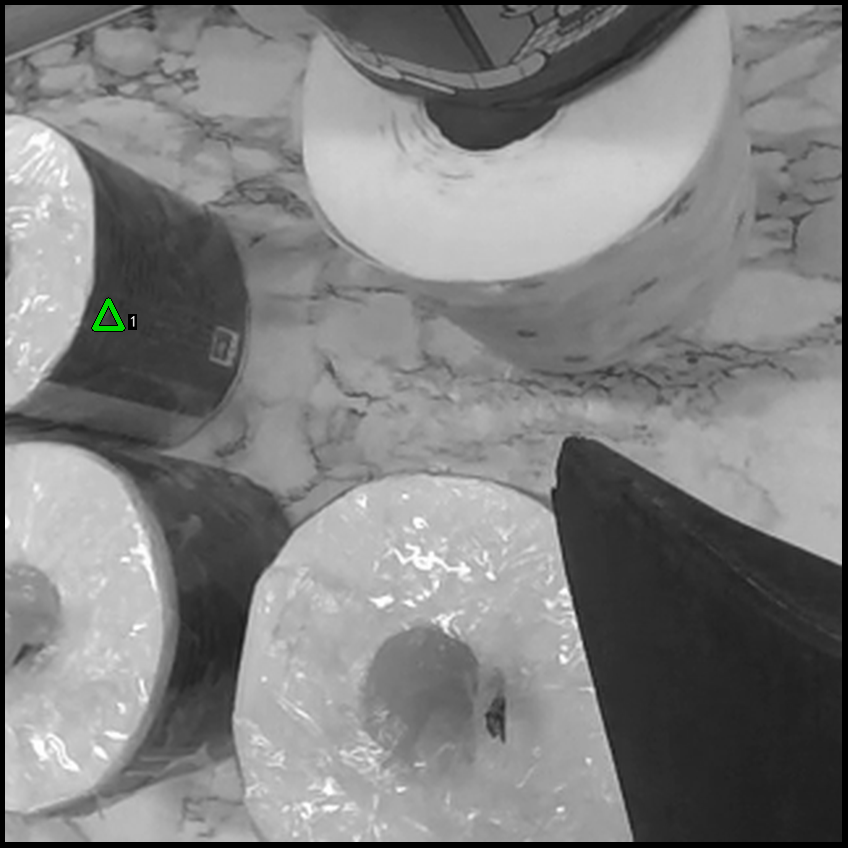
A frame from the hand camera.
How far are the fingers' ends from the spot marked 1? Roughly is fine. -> That's about 192 mm.
